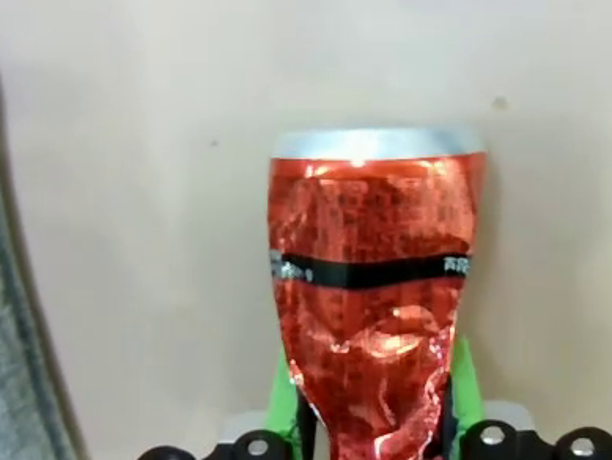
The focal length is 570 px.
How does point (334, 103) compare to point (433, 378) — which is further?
point (334, 103)

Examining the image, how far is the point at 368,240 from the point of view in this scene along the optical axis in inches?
4.37

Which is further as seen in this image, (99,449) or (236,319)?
(99,449)

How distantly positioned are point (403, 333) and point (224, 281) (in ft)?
0.260

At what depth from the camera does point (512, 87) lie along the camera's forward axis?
144 millimetres

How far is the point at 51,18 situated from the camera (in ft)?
0.598

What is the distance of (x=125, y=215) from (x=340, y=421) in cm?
10.6

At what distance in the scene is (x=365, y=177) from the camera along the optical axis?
0.109m

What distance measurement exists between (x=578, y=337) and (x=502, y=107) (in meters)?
0.069

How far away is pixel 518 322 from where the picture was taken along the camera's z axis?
0.155 metres

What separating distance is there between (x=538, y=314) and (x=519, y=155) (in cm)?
4.5

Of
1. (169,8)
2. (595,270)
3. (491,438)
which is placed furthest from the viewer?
(169,8)

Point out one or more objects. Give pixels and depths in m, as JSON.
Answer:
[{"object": "red can", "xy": [373, 293], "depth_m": 0.113}]

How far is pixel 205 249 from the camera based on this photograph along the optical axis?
17.9 cm

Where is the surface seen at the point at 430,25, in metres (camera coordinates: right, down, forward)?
(0.033, -0.055, 0.147)

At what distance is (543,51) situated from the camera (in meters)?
0.140

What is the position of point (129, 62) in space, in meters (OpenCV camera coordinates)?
(-0.057, -0.054, 0.176)

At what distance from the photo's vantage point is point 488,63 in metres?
0.145
